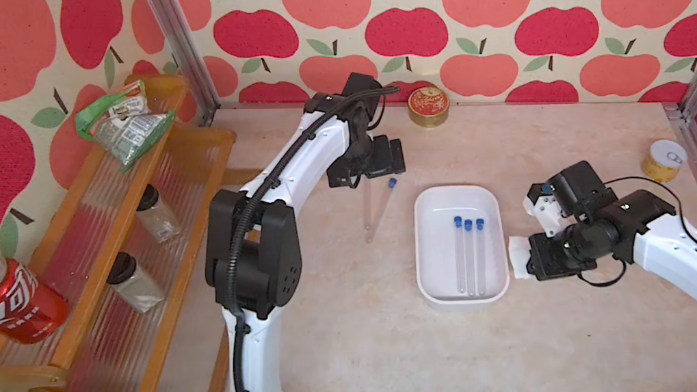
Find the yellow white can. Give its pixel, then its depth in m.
(662, 162), 1.051 m
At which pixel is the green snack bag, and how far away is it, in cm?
(122, 124), 74.1 cm
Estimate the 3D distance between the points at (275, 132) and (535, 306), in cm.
69.4
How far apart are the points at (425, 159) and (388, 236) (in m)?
0.215
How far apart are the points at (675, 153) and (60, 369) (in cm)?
109.1
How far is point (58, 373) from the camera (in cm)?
56.0
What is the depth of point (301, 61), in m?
1.174
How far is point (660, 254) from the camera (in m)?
0.554
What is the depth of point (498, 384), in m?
0.829
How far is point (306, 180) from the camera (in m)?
0.608
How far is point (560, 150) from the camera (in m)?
1.141
